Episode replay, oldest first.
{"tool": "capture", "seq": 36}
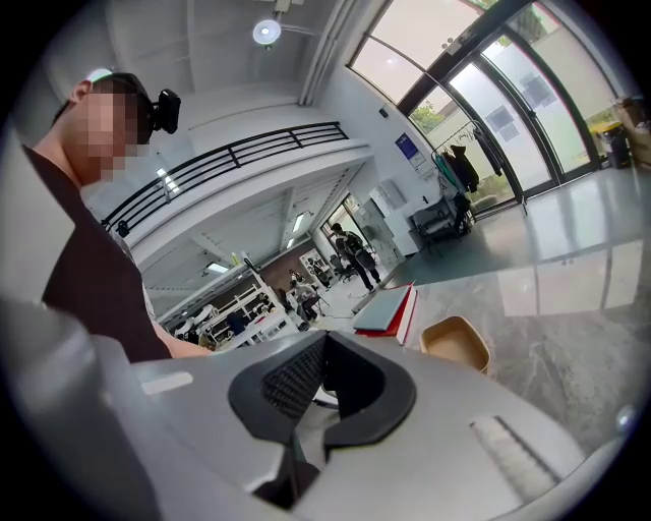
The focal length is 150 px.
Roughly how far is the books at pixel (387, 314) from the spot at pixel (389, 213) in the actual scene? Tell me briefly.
Roughly 3.11 m in a straight line.
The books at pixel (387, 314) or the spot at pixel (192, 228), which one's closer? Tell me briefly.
The books at pixel (387, 314), by the look of it.
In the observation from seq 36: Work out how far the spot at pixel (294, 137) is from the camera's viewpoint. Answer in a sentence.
It's roughly 2.55 m from the lens.
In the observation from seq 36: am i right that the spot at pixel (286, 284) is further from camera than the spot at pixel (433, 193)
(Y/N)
Y
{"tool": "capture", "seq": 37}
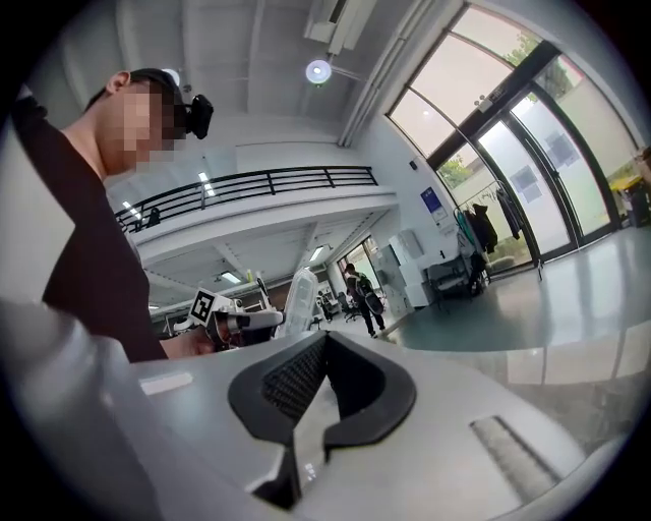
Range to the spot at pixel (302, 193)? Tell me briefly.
2.47 m, roughly.
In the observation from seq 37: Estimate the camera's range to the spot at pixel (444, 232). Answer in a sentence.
The camera is 2.53 m from the spot at pixel (444, 232).
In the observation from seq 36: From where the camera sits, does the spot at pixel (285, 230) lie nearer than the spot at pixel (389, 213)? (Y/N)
N
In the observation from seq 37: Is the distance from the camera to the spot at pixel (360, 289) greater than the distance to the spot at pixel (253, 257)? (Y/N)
N
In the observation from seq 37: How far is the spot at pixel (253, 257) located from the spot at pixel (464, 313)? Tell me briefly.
Roughly 4.47 m.
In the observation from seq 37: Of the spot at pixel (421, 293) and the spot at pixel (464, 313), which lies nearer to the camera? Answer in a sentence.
The nearer one is the spot at pixel (464, 313).
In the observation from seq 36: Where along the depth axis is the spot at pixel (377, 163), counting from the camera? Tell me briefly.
Approximately 3.02 m.
